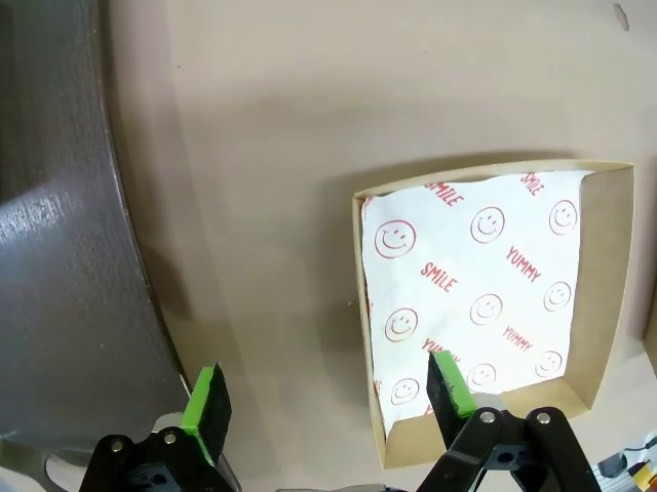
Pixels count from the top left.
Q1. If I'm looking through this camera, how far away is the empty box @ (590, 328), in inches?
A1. The camera is 6.6 inches from the empty box @ (590, 328).

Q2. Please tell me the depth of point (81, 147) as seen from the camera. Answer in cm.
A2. 14.0 centimeters.

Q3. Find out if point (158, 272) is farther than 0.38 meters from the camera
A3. No.

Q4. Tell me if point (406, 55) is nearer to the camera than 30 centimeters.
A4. Yes.

